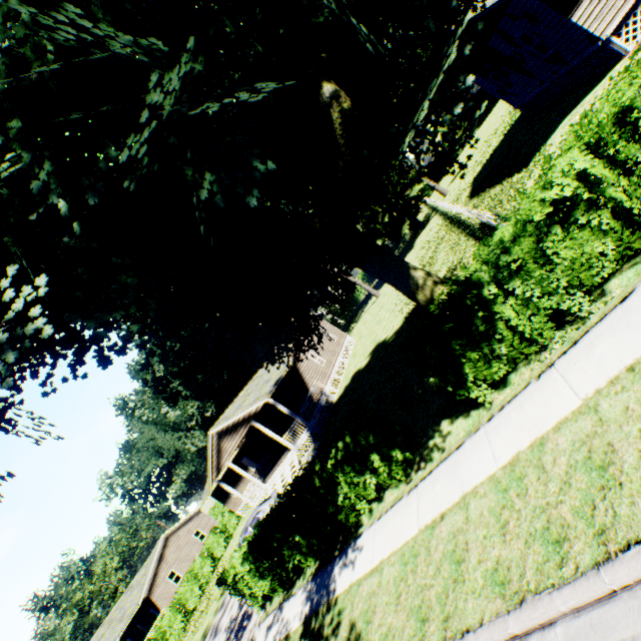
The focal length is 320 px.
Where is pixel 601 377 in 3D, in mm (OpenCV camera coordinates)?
(4133, 832, 4715)

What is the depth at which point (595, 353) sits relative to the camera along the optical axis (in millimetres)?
5062

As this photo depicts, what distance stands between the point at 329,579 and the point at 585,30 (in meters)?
19.7

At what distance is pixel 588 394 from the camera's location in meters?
4.75

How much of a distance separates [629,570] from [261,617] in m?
13.1

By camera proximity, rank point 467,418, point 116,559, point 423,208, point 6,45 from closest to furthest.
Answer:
point 6,45, point 467,418, point 423,208, point 116,559

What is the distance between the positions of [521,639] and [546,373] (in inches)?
152

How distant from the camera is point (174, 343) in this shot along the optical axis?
42.8 metres

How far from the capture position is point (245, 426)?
2277 cm

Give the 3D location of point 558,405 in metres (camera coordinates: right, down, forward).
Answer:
(3.81, 1.36, 5.13)

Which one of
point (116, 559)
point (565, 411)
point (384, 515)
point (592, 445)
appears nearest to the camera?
point (592, 445)

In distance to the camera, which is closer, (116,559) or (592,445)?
(592,445)

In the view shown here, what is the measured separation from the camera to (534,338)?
6.37 meters

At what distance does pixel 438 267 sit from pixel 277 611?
17241 millimetres

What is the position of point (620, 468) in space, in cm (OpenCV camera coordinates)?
(354, 174, 378)

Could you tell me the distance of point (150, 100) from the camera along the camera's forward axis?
2.50 meters

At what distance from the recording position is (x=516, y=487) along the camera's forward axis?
4949mm

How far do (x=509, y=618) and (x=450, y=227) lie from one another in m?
22.4

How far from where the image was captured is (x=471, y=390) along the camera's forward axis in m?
6.88

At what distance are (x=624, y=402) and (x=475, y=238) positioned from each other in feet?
41.0

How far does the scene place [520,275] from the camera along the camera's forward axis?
578 centimetres

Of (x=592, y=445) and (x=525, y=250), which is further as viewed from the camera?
(x=525, y=250)

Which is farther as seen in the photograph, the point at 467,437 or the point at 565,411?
the point at 467,437
